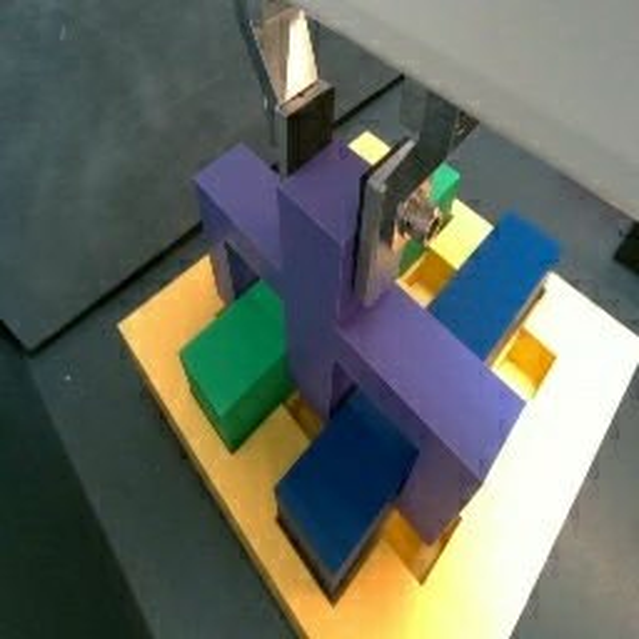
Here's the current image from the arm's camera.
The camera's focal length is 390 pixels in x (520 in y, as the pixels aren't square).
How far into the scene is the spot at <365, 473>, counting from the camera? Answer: 17 centimeters
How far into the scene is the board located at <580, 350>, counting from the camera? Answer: 23 centimeters
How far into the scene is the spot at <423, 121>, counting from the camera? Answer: 10 centimeters
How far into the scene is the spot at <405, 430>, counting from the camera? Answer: 14 centimeters
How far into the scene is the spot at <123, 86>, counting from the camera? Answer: 31 centimeters
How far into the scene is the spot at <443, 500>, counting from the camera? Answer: 15 centimeters
